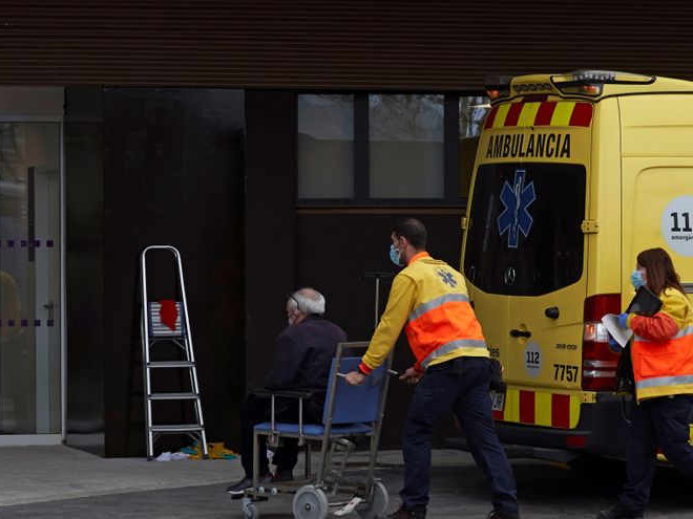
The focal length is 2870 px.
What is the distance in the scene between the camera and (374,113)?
22553 millimetres

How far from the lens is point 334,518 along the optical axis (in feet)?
56.1

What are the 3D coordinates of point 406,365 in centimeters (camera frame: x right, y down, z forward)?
(48, 84, 2265)

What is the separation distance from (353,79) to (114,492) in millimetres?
4667

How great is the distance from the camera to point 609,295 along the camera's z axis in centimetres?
1657

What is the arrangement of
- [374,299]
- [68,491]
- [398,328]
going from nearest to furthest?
[398,328] → [68,491] → [374,299]

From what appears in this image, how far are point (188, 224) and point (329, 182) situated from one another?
1.18 metres

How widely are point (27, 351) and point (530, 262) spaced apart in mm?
7382

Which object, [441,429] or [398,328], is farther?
[441,429]

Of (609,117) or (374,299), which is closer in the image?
(609,117)

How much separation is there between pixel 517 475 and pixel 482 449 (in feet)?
14.4

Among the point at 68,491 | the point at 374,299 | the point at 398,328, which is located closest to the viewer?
the point at 398,328

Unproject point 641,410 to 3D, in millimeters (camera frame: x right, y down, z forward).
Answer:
(1669, 857, 16264)

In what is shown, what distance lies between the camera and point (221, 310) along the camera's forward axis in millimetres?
22427

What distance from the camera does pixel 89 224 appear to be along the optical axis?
22501 mm

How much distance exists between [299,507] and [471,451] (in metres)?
1.03

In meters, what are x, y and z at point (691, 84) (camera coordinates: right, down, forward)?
(2.10, -1.07, 17.47)

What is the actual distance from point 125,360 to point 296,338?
5527mm

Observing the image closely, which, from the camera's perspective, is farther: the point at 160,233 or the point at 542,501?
the point at 160,233

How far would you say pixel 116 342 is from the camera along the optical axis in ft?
72.4

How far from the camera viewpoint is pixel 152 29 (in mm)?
21698

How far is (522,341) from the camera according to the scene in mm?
17385

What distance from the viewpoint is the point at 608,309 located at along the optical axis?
16.6 meters
